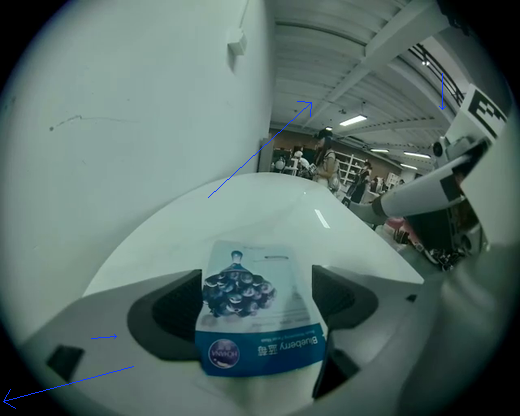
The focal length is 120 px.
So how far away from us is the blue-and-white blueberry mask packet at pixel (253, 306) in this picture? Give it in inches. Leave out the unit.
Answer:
4.0
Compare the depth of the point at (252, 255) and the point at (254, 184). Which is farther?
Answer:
point at (254, 184)
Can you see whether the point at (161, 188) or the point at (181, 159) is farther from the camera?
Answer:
point at (181, 159)
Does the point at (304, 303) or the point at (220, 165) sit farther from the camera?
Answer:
point at (220, 165)
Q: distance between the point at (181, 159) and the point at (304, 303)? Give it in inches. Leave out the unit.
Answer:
14.3
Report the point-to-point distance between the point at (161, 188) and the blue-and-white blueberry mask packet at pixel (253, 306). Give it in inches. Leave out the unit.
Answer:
10.9
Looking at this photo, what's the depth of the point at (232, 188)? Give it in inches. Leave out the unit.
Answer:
16.3
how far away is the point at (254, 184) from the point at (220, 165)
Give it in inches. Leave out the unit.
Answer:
6.7
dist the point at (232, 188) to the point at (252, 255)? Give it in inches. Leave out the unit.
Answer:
11.7
